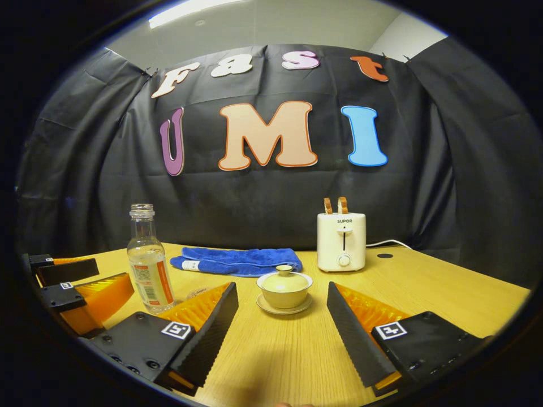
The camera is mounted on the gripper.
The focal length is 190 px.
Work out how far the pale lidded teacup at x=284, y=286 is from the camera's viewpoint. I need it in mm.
237 mm, roughly.
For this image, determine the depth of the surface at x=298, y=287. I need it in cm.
Roughly 23.4 cm.
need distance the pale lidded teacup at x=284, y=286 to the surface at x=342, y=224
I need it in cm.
They're about 24.0 cm apart.
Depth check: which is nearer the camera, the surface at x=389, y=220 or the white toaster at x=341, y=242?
The white toaster at x=341, y=242 is the nearer one.
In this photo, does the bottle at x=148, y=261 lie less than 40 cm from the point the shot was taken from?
Yes
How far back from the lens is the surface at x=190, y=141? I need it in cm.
The camera is 67.1 cm from the surface at x=190, y=141.
